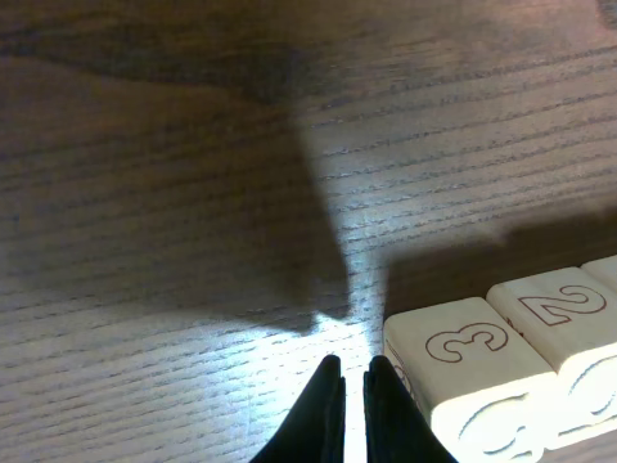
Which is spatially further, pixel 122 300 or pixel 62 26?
pixel 122 300

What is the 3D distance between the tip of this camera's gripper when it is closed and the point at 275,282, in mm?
28

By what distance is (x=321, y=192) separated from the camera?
90mm

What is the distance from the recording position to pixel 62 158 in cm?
8.0

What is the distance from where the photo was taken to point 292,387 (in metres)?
0.111

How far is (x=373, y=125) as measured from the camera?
86mm

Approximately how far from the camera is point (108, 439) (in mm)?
106

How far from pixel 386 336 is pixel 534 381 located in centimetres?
3.5

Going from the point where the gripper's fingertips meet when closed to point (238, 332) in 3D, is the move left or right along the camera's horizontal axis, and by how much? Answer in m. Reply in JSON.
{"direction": "left", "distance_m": 0.025}

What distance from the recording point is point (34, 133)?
77 millimetres

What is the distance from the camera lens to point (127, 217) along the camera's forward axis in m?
0.086

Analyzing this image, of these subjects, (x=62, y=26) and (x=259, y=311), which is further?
(x=259, y=311)

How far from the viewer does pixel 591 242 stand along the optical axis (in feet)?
0.360

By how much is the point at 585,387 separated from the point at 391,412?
0.053m

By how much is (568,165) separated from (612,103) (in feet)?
0.057

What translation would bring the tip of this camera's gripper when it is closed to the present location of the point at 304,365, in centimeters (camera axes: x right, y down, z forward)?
(-1.0, 0.1, 1.4)

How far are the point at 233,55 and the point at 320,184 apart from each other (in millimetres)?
30

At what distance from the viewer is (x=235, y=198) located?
88 mm

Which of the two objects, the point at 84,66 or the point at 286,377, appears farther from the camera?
the point at 286,377

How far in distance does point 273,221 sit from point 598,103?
0.270ft

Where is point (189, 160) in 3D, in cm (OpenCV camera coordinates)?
(-2.3, -1.4, 8.3)

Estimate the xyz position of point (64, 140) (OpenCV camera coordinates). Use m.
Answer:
(-0.043, -0.016, 0.079)

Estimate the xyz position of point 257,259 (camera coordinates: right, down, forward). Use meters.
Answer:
(-0.011, 0.006, 0.094)

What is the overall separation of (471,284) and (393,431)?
58 mm
